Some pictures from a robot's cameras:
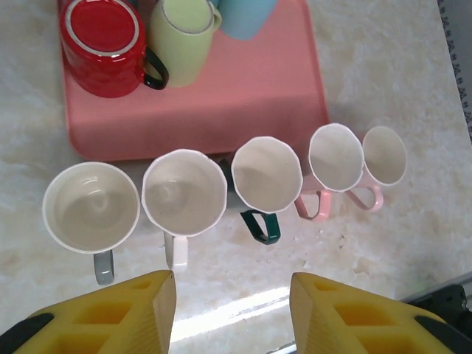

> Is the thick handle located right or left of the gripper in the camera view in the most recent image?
left
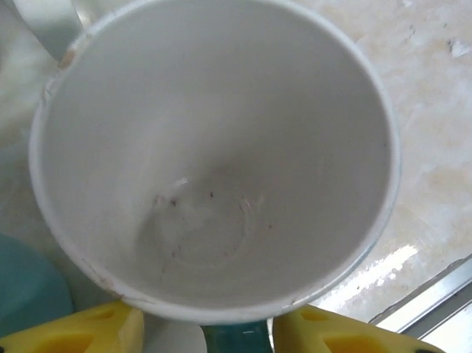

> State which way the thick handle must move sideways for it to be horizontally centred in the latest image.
right
